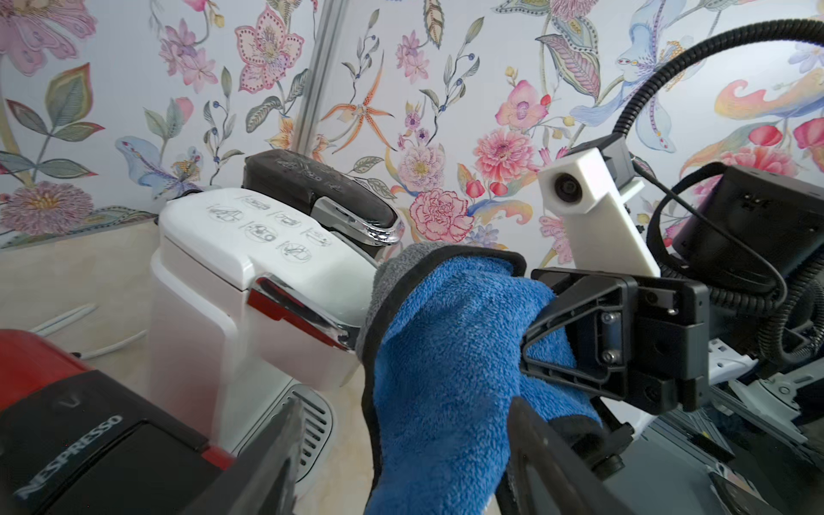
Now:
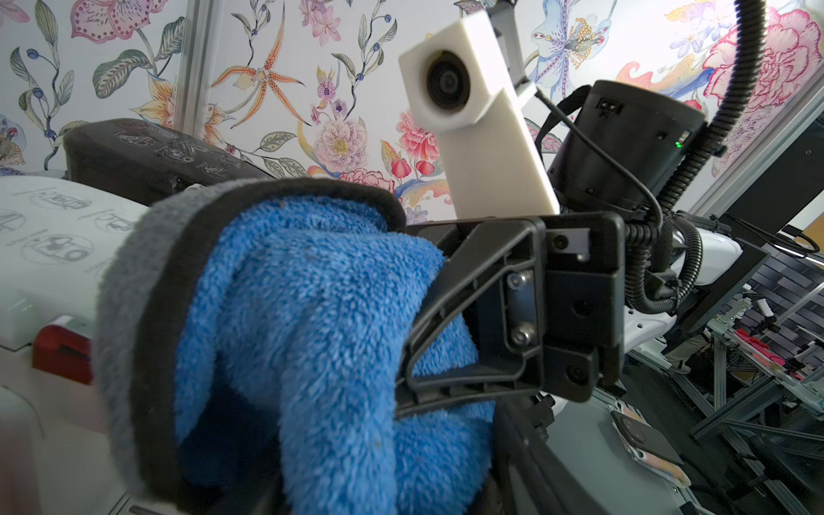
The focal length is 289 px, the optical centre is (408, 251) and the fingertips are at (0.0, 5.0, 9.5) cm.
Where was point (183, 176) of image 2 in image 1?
[315, 190]
